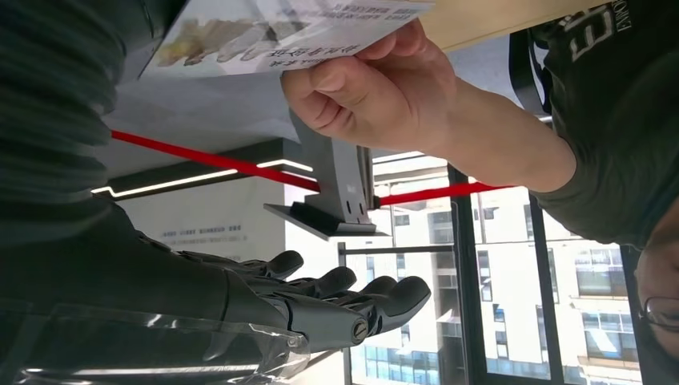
### Measure the point at [194, 231] to the point at [217, 196], straight line. [m] Tell me briefly.
Close to 0.4 m.

### How much greater is the camera distance to the point at [185, 204] than to the point at [333, 192]? [m] Tell me briefly.
About 2.4 m.

### Could you figure out which of the point at [312, 204] and the point at [217, 196] is farther away? Tell me briefly.
The farther one is the point at [217, 196].

